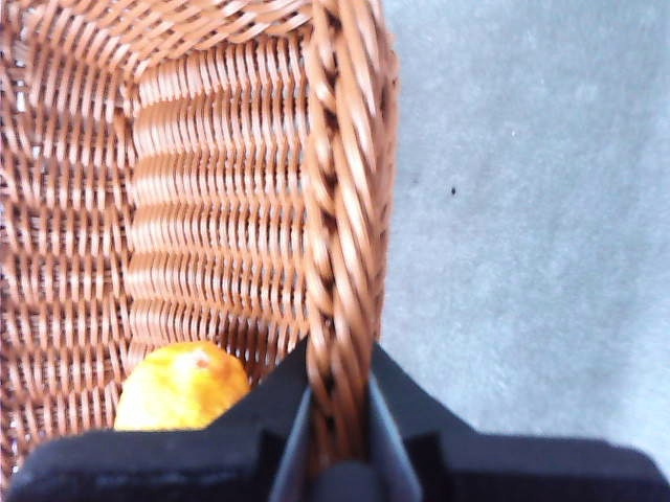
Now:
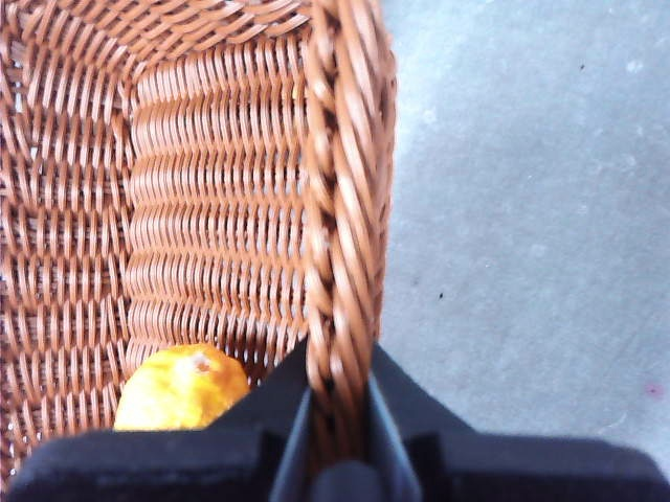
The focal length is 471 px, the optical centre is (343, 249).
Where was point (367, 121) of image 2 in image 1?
moved
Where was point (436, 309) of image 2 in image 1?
[449, 211]
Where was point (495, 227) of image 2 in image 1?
[519, 76]
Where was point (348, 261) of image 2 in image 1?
moved
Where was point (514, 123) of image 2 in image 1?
out of view
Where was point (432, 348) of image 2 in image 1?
[452, 266]
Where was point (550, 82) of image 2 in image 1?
out of view
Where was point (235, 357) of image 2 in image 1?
moved
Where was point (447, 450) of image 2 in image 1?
on the gripper
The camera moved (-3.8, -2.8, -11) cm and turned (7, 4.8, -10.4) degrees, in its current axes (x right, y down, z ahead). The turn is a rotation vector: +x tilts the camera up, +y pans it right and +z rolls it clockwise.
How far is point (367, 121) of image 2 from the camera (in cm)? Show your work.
Match in image 1: it moved, so can't triangulate
Depth ~ 9.9 cm
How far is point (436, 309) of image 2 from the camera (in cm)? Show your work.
Match in image 1: (449, 211)
Lens distortion: small
Corrected for the turn = (449, 211) rotated by (-7, -4.8, 10.4) degrees = (408, 284)
Shift in x = 408 - 436 = -28 px
Pixels from centre = 408 - 343 = 65 px
Depth = (focal length * move right - pixels from centre * move ahead) / shift = (471 * (-3.8) - 65 * (-11)) / (-28) = (-1789.8 - (-715)) / (-28) = -1074.8 / (-28) = 38.4 cm
